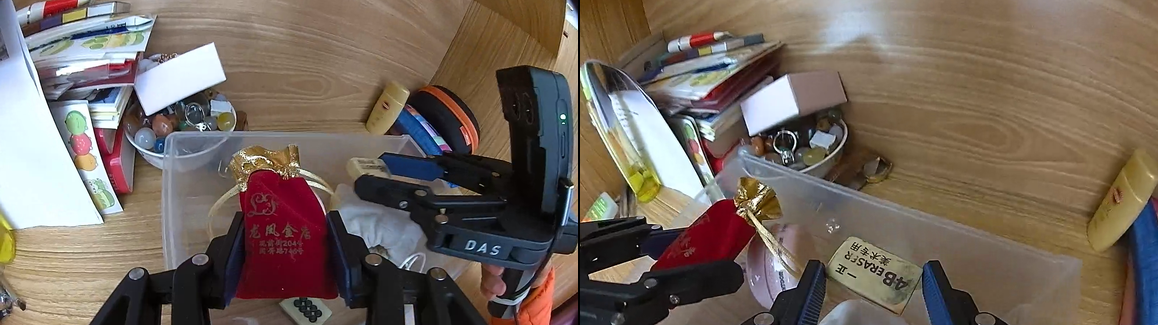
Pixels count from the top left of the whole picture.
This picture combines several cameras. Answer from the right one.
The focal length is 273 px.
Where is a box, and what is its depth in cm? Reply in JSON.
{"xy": [964, 235], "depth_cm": 14.1}
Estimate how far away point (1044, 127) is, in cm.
19.5
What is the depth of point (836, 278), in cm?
11.7
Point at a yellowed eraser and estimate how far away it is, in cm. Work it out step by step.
Pixel: (874, 274)
Opposite edges: (833, 253), (912, 292)
Apparent size = √((912 − 833)² + (292 − 253)²) = 88 px
True size ≈ 4.0 cm
Distance = focal length × true size / apparent size = 273 × 4.0 / 88 = 12.4 cm
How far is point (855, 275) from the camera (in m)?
0.12
